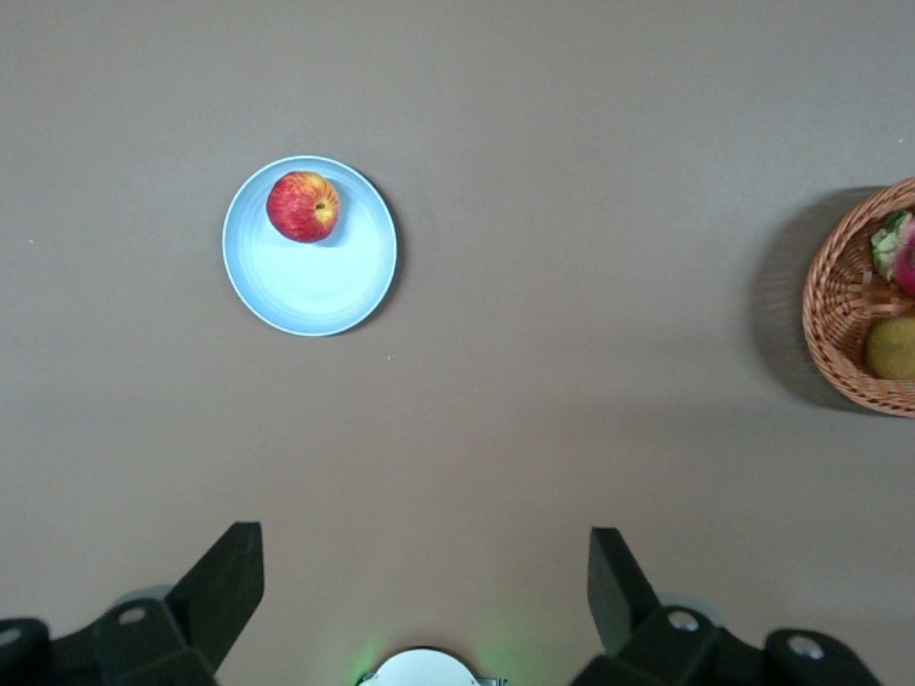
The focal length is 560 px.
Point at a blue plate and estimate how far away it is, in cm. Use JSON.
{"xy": [338, 279], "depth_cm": 63.8}
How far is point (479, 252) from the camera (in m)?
0.63
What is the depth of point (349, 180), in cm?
61.1
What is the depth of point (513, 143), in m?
0.61
